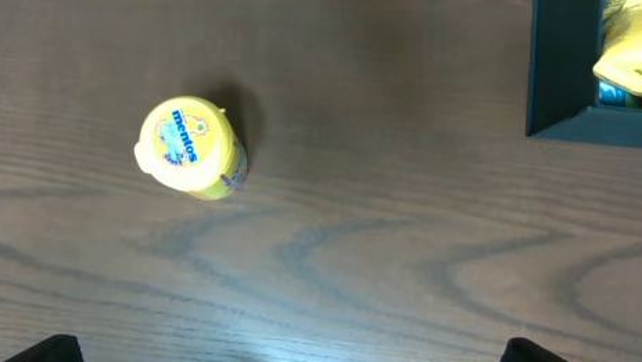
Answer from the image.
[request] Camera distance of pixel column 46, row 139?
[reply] 34.8 cm
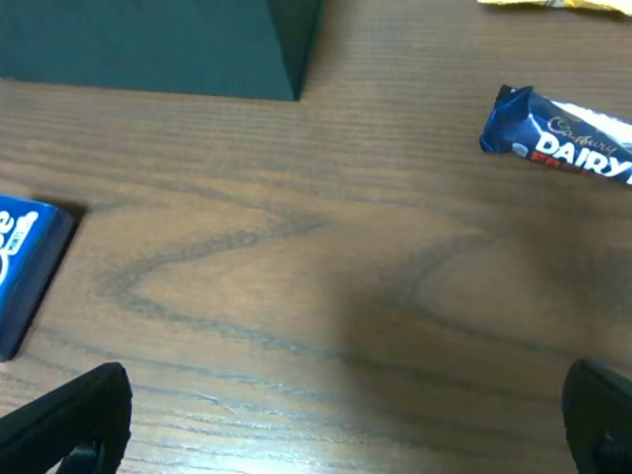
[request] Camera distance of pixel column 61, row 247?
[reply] 23.7 cm
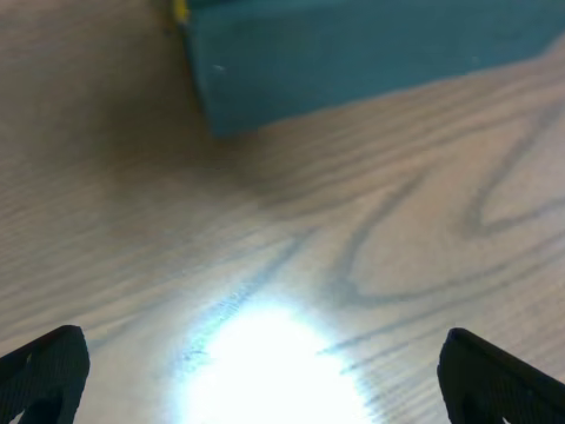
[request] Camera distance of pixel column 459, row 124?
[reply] 25.3 cm
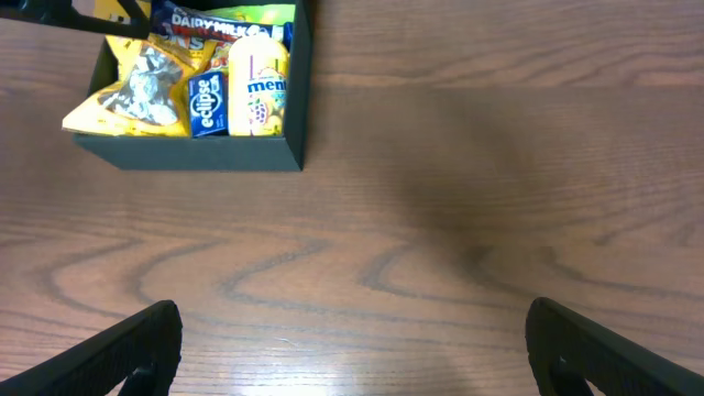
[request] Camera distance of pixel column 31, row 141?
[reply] 40.8 cm
